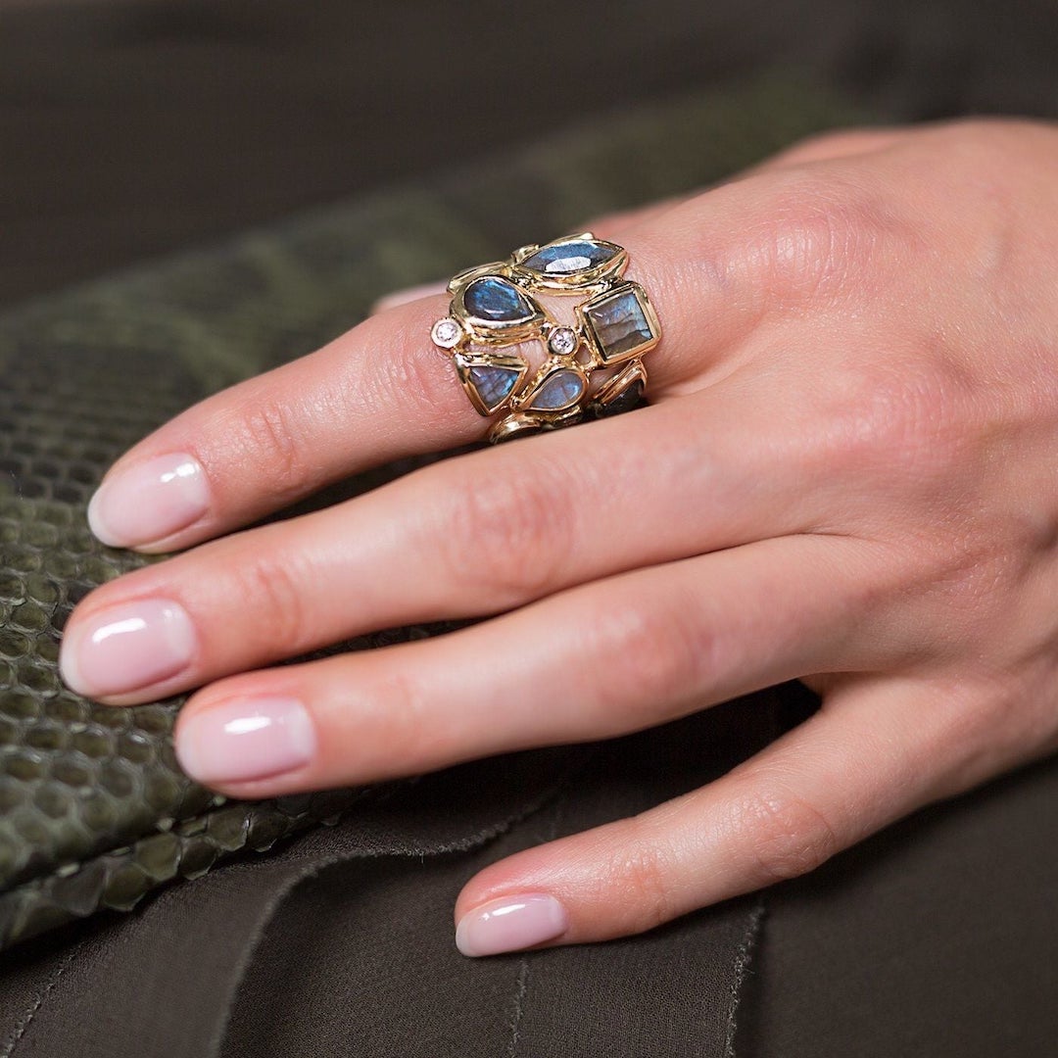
The estimate for the length of the labradorite stone located at x=568, y=257 is 1.0 centimeters.
The breadth of the ring located at x=550, y=335 is about 2.2 centimeters.
A straight line from the labradorite stone located at x=568, y=257 to the square labradorite stone located at x=620, y=324 would be 1.0 centimeters long.
